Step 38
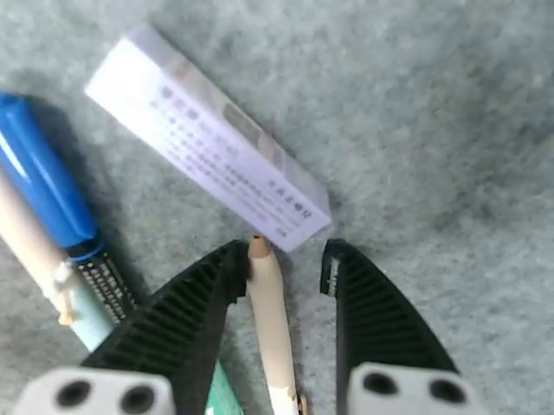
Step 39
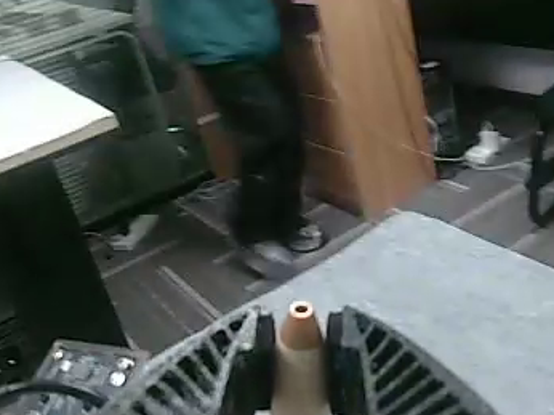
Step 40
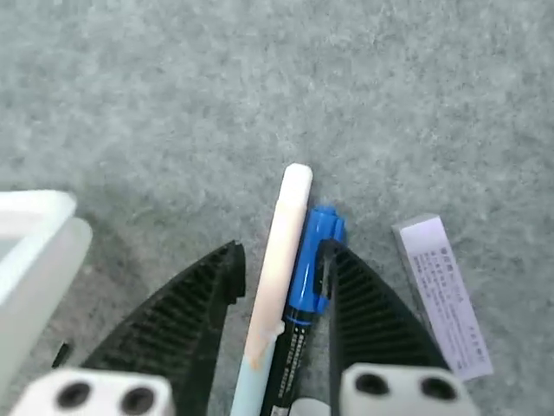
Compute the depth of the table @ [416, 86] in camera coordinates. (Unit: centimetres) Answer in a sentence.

It's about 15.0 centimeters away.

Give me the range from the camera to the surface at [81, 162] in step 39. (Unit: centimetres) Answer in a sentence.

The surface at [81, 162] in step 39 sits about 237.7 centimeters away.

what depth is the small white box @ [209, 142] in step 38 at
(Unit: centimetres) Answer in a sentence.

It's about 9.3 centimeters away.

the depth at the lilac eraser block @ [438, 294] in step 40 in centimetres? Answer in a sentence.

It's 14.1 centimeters away.

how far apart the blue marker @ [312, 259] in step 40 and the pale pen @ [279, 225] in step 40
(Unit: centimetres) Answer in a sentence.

It's about 1.8 centimeters.

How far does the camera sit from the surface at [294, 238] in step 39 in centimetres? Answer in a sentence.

That's 194.0 centimeters.

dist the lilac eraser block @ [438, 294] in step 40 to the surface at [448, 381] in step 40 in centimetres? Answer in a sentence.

It comes to 6.8 centimeters.

